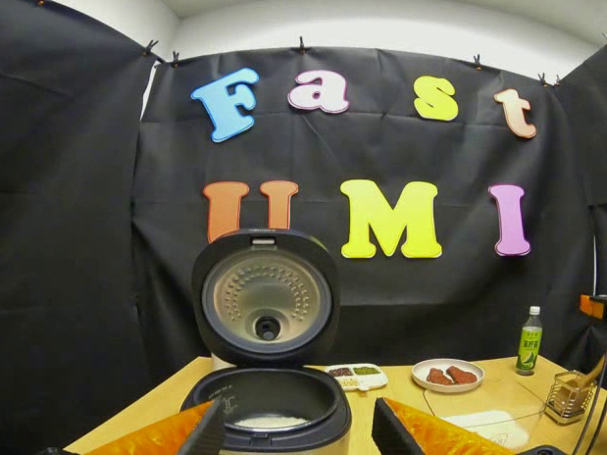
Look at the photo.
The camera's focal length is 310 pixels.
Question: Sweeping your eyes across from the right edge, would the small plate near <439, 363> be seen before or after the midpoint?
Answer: before

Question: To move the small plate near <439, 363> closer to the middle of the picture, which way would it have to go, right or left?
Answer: left

